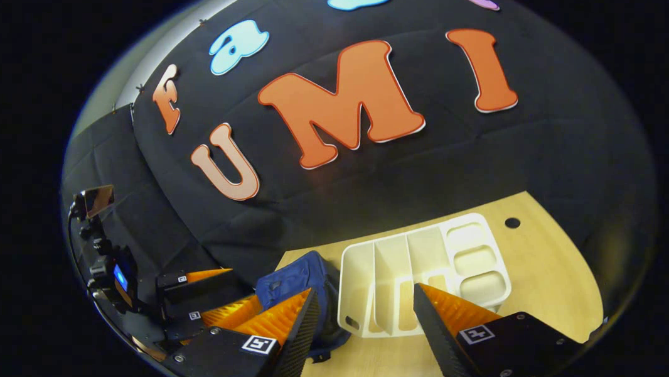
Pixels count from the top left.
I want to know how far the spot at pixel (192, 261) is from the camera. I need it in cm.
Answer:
66.9 cm or so.
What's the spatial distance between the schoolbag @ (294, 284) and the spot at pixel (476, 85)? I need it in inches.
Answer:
Around 28.6 in.
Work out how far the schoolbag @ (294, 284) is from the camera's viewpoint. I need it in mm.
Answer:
About 475 mm.
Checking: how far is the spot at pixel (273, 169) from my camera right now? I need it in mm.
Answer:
Looks like 525 mm.
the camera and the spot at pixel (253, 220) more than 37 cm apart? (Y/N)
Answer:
Y
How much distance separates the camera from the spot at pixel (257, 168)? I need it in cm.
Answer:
Maybe 52.7 cm.
